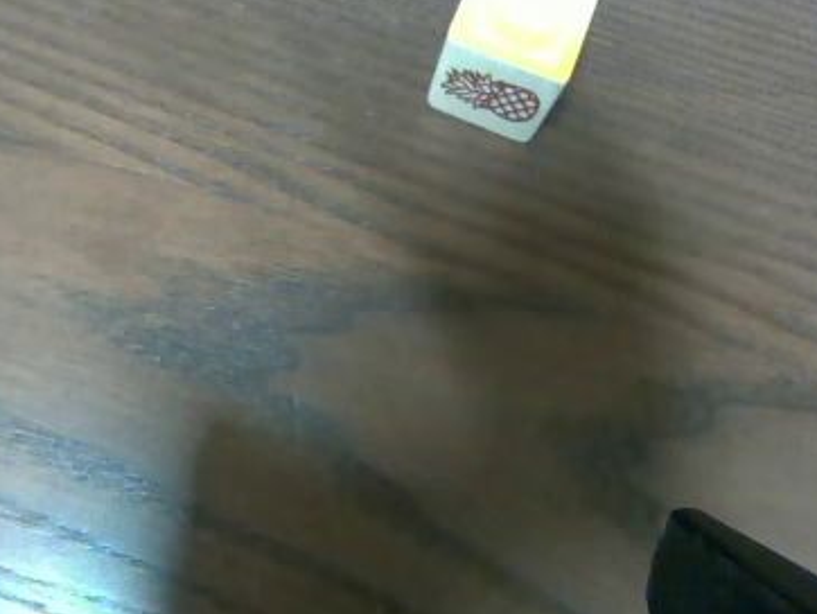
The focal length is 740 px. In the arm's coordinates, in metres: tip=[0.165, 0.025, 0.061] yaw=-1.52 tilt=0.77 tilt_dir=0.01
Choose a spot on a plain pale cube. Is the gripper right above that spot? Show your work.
Plain pale cube: at (526, 5)
Where the gripper would land: (294, 536)
Error right in the image: about 0.052 m
Error up in the image: about 0.119 m
Image right, in the arm's axes = (cos(yaw), sin(yaw)) = (cos(-1.52), sin(-1.52)) = (0.051, -0.999)
Image up, in the arm's axes = (-sin(yaw), cos(yaw)) = (0.999, 0.051)
Move = error right * image right + error up * image up = 0.052 * (0.051, -0.999) + 0.119 * (0.999, 0.051) = (0.122, -0.046) m
Target = tip + move = (0.165, 0.025) + (0.122, -0.046) = (0.287, -0.021) m
Length of the move = sqrt(0.122^2 + (-0.046)^2) = 0.130 m
Lined up (within 0.02 m)? 0.130 >= 0.02, so no
